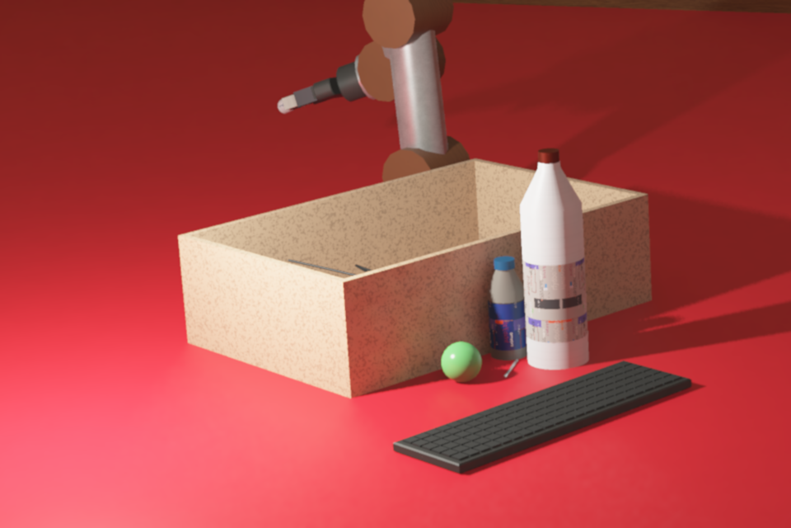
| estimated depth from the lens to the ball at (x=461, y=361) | 3.4 m. |
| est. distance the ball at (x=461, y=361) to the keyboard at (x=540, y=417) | 0.2 m. |
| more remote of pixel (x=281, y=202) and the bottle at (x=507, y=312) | Pixel (x=281, y=202). |
